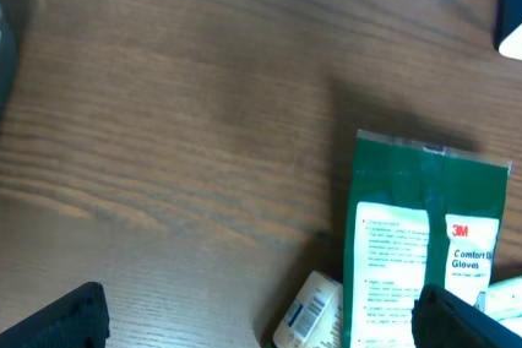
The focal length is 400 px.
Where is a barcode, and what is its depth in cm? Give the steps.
Location: (305, 324)
Edges: (299, 335), (319, 299)
Apparent size = sqrt((319 - 299)^2 + (335 - 299)^2) = 41 px
True size ≈ 2.7 cm
Depth = focal length * true size / apparent size = 400 * 2.7 / 41 = 26.3 cm
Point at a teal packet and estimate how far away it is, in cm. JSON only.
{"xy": [428, 189], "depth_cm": 26.2}
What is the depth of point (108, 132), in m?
0.321
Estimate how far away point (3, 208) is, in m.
0.307
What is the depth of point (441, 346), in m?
0.083
